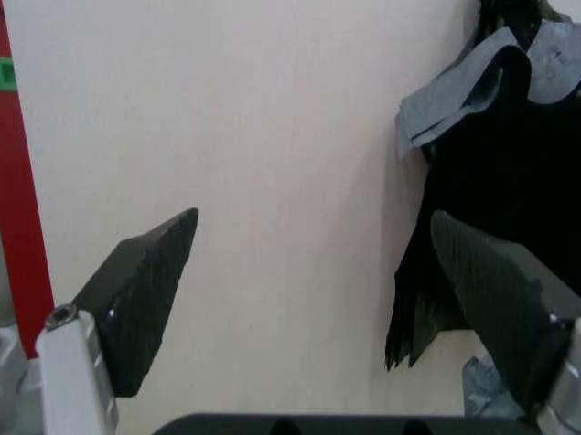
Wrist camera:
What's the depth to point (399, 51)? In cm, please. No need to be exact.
38 centimetres.
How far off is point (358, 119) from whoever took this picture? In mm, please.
392 millimetres.
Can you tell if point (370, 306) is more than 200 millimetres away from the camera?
Yep.
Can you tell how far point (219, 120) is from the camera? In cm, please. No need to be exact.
38 centimetres.
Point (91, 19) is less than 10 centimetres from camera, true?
Nope.
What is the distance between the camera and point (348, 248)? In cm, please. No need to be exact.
43 centimetres.
